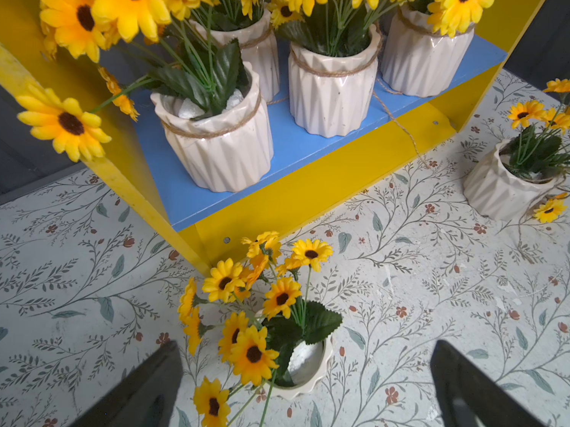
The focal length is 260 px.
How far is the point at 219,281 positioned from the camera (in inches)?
8.63

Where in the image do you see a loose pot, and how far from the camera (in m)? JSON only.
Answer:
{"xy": [297, 389], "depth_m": 0.227}

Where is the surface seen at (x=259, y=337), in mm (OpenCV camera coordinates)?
(-18, 88, 198)

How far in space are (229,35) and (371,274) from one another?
309 millimetres

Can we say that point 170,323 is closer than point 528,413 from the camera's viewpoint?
No

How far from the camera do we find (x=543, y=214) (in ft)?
1.17

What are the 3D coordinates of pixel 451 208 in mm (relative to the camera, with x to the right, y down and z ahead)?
(263, -7, 384)

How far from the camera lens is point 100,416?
6.7 cm

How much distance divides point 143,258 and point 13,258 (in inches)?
7.32

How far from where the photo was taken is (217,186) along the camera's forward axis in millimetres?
242

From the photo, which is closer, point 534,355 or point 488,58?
point 534,355

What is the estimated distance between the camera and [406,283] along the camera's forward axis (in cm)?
33.5

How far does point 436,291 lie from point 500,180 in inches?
6.62

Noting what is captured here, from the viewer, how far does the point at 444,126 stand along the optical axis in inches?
17.83

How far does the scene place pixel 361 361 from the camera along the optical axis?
0.30 metres

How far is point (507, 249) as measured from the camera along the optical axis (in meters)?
0.35

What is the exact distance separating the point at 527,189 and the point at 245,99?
37.2 cm

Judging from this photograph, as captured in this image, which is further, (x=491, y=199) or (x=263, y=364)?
(x=491, y=199)
